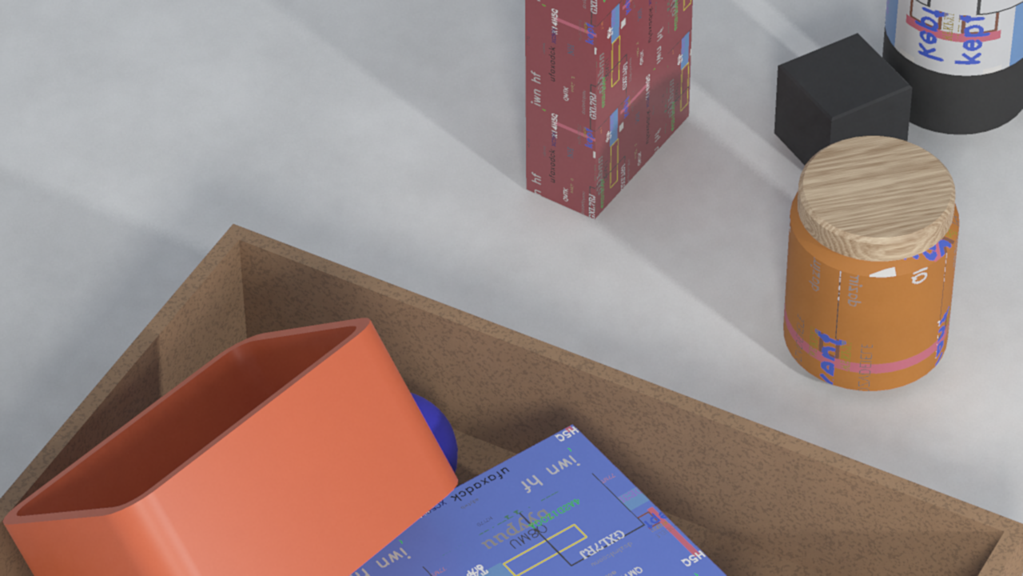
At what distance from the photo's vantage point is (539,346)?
175.8cm

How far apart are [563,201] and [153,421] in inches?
12.61

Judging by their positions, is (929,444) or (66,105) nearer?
(929,444)

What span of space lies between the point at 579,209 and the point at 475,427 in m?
0.161

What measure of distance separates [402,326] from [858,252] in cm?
21.1

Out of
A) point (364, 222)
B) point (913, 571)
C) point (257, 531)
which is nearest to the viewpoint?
point (257, 531)

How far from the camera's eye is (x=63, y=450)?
1.717 m

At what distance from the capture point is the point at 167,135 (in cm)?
197.1

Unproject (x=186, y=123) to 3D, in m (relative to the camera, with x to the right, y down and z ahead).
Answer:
(-0.164, -0.083, 1.977)

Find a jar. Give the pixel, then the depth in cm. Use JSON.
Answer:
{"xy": [870, 264], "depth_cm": 178.0}

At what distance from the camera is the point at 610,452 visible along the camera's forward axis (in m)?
1.775

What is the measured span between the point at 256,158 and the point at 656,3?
223mm

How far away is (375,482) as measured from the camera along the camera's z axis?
5.330 feet

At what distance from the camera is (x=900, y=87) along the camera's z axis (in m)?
1.921

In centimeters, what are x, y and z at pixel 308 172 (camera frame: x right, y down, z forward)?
(-10.2, -5.8, 195.1)

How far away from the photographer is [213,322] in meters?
1.815

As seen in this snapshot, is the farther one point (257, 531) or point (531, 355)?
point (531, 355)

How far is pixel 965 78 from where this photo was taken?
193.9 centimetres
